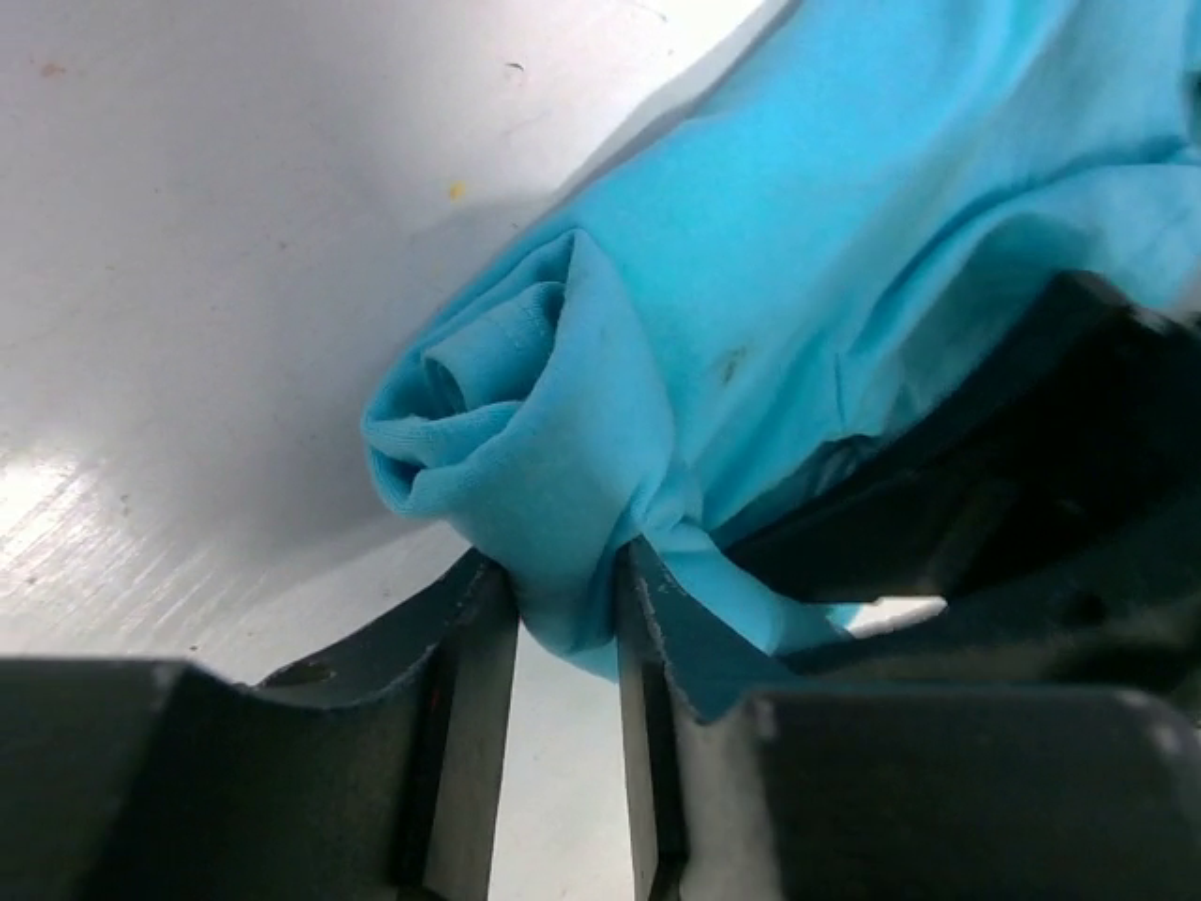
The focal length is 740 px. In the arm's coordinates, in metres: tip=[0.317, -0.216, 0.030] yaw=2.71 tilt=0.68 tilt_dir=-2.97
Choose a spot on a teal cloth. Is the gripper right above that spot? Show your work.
Teal cloth: pixel (760, 299)
Spot straight below the gripper: (568, 542)
Gap right in the picture: about 0.054 m
Gap up in the picture: about 0.039 m
Picture right, in the arm's axes = (cos(yaw), sin(yaw)) = (cos(2.71), sin(2.71)) = (-0.908, 0.418)
Picture up, in the arm's axes = (-sin(yaw), cos(yaw)) = (-0.418, -0.908)
Move = gap right * picture right + gap up * picture up = 0.054 * (-0.908, 0.418) + 0.039 * (-0.418, -0.908) = (-0.065, -0.013) m
New position = tip + move = (0.317, -0.216) + (-0.065, -0.013) = (0.252, -0.229) m
Length of the move = sqrt((-0.065)^2 + (-0.013)^2) = 0.066 m
Lined up (within 0.02 m)? 0.066 >= 0.02, so no
